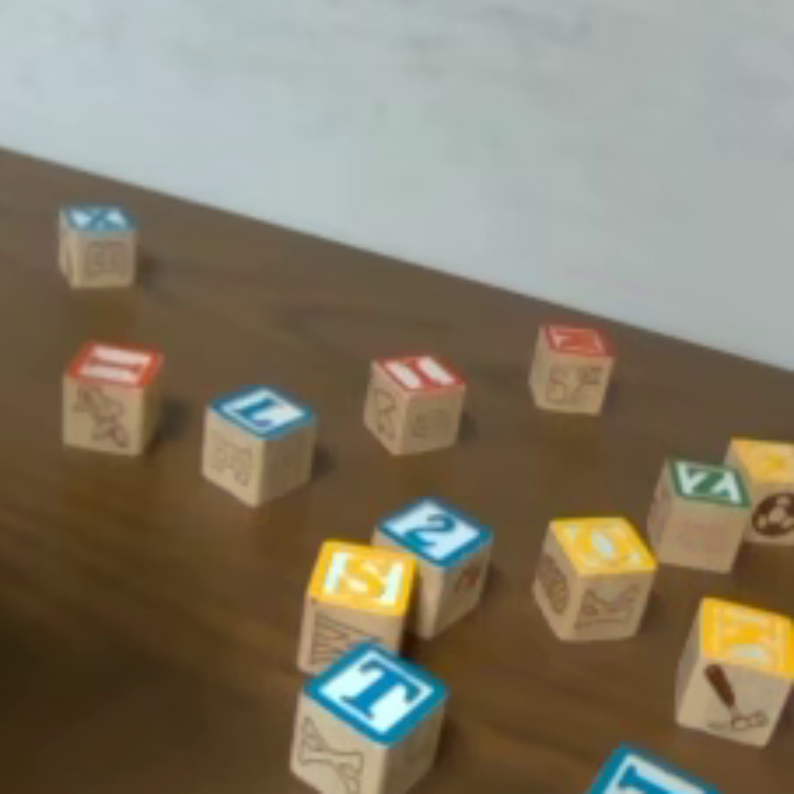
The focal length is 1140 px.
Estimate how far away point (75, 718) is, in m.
0.319
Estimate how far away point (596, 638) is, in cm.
39.1
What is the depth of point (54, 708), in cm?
32.1
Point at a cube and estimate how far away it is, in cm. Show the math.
Position in the image: (376, 701)
Edges: (324, 791), (408, 666)
Size in pixels = sqrt((408 - 324)^2 + (791 - 666)^2) = 151 px
Actual size: about 4.1 cm
Depth = focal length * actual size / size in pixels = 1140 * 4.1 / 151 = 31.0 cm
